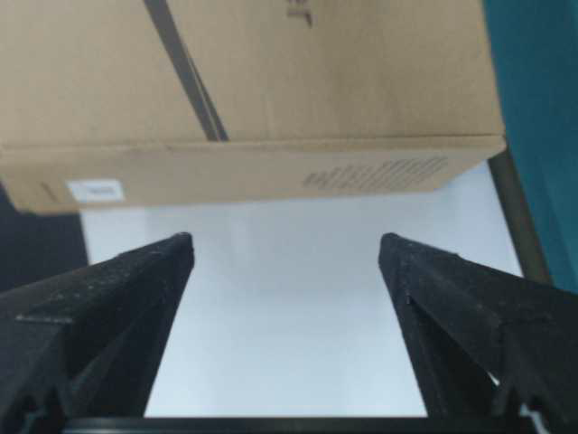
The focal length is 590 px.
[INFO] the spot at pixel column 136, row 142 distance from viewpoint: 22.4 cm.
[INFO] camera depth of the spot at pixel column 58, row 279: 11.0 cm.
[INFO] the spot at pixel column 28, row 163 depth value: 21.9 cm.
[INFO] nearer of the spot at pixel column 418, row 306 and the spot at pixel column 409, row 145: The spot at pixel column 418, row 306.
